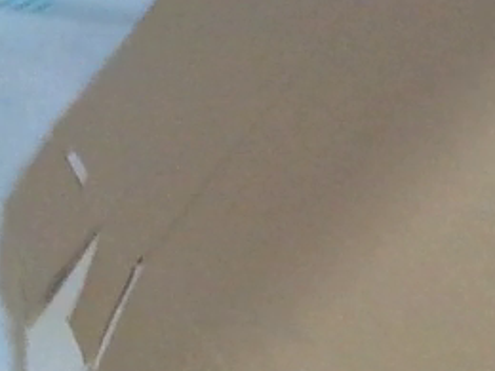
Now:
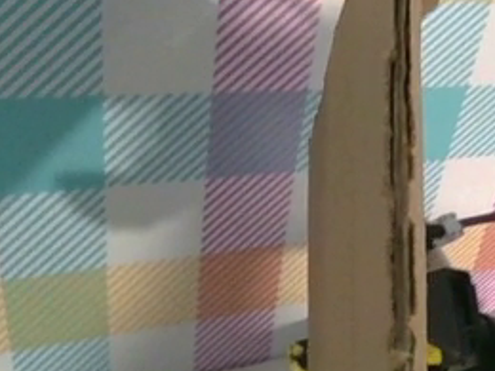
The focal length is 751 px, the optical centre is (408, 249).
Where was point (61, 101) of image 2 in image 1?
out of view
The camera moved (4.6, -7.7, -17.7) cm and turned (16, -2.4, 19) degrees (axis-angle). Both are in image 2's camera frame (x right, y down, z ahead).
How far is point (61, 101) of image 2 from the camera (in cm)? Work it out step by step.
Same point in image 1: out of view, so can't triangulate
Depth ≈ 57.7 cm
